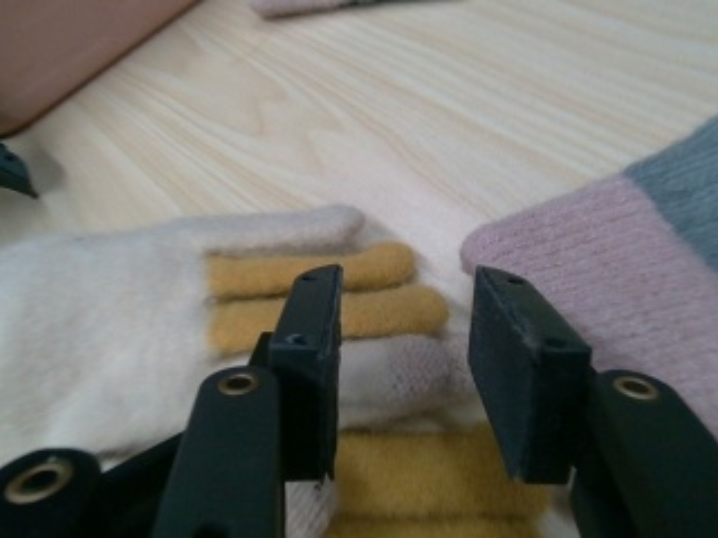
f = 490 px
Find the depth of point (124, 164). Round it. Say it as you would aloud.
Answer:
Twenty-three centimetres
How far is point (129, 142) from where the picture was taken? Round it. Say it as you would aloud.
Answer:
Twenty-four centimetres
Point (41, 350) is how far from the camera? Round it. Say it as you would aloud.
Answer:
Thirteen centimetres
Point (387, 409) — depth? Round it. Say it as you would aloud.
Answer:
Twelve centimetres
Camera-to-point (111, 54) range? Round it. Say it as you would aloud.
Answer:
Twenty-seven centimetres
If you stretched a string from point (692, 128) straight to point (41, 350), how long would it be? Round it. Say it as you would aloud.
Answer:
Twenty-one centimetres
Does the gap between the lens and point (692, 128) exceed 27 centimetres?
Answer:
No
